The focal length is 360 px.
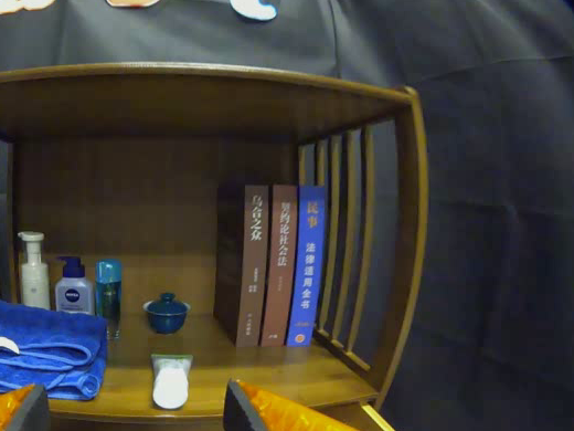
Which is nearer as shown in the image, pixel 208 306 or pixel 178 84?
pixel 178 84

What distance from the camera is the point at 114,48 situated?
2.773 feet

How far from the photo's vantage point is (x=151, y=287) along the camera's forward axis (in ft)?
2.044

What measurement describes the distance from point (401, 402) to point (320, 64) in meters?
1.179

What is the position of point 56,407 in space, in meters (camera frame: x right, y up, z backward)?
(-0.213, -0.227, -0.261)

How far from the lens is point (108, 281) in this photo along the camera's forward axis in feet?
1.547

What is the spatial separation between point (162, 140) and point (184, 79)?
0.350 metres

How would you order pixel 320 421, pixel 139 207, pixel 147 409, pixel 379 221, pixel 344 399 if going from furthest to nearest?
pixel 379 221, pixel 139 207, pixel 344 399, pixel 147 409, pixel 320 421

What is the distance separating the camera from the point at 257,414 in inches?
4.35

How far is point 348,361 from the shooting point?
469 millimetres

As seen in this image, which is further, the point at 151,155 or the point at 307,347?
the point at 151,155

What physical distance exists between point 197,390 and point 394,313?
246 millimetres

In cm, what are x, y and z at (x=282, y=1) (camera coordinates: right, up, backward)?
(7.8, 83.2, -105.8)

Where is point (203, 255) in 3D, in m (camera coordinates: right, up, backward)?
(-0.153, -0.086, -0.654)

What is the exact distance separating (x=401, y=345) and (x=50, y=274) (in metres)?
0.593

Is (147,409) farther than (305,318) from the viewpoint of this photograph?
No

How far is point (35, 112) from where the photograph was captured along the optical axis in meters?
0.344

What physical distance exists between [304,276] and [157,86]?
0.353 meters

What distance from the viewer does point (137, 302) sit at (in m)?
0.614

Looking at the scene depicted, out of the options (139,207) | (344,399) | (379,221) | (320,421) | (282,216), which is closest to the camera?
(320,421)

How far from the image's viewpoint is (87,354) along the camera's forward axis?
31.8cm

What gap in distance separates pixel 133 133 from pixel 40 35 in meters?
0.645

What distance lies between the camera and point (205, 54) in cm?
95.1
